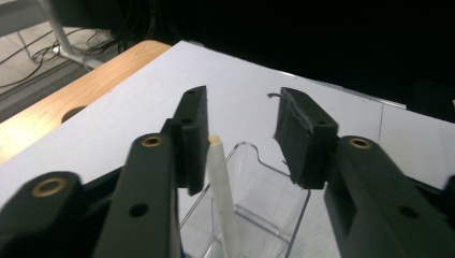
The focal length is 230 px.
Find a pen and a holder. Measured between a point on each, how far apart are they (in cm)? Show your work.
Pen: at (223, 198), depth: about 14.5 cm
Holder: at (279, 214), depth: about 24.3 cm
Offset across the image: about 7.3 cm
Depth offset = 24.3 - 14.5 = 9.8 cm
Straight-line distance = sqrt(offset across the image^2 + depth offset^2) = sqrt(7.3^2 + 9.8^2) = 12.2 cm
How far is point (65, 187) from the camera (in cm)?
5.9
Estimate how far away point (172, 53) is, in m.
0.456
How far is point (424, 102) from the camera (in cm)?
75.6
